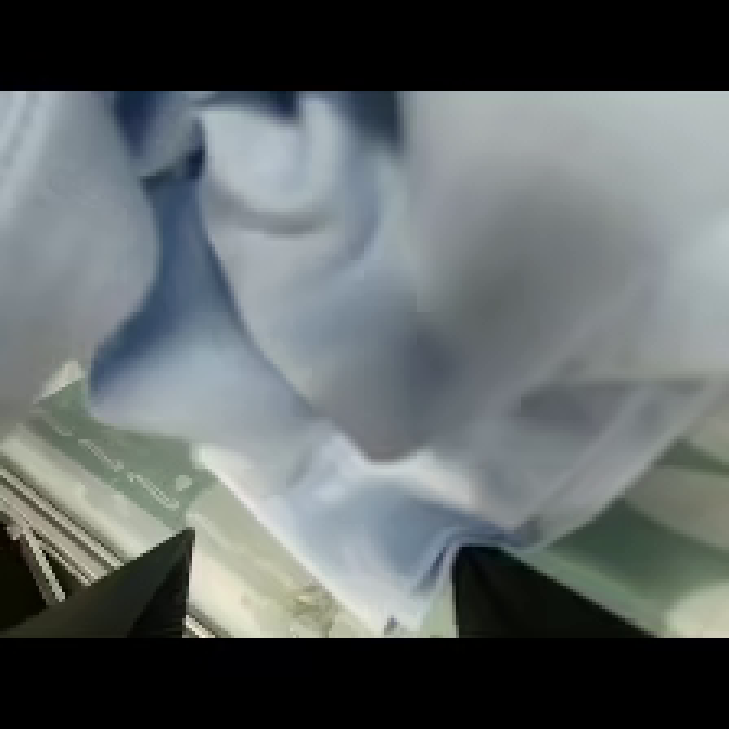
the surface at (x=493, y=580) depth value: 16.0 cm
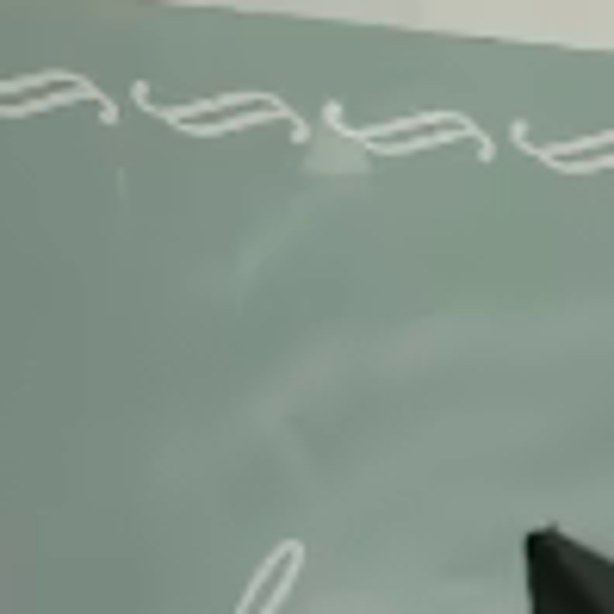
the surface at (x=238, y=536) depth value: 31.2 cm
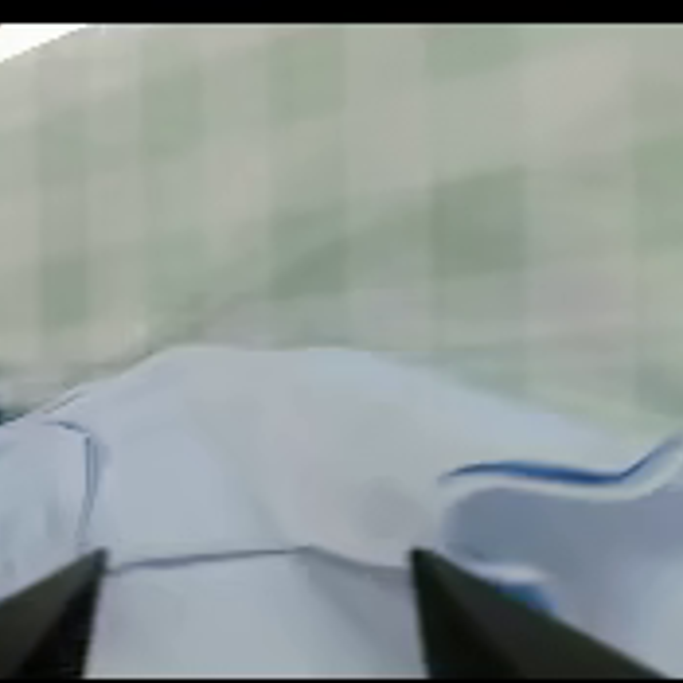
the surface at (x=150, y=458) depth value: 45.6 cm
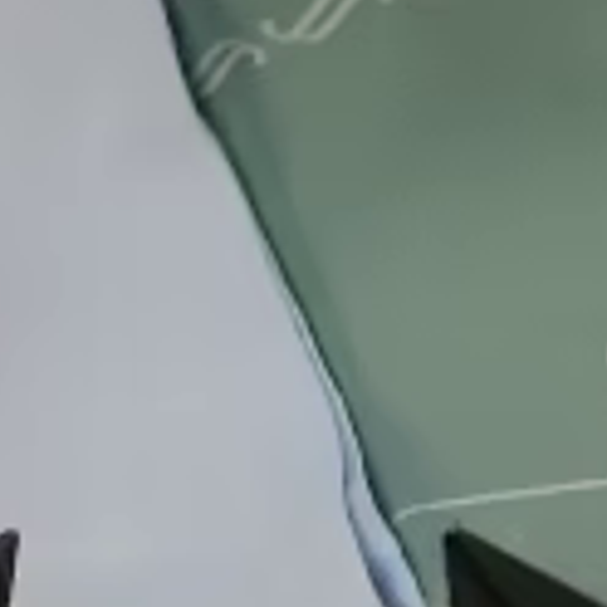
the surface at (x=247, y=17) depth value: 26.9 cm
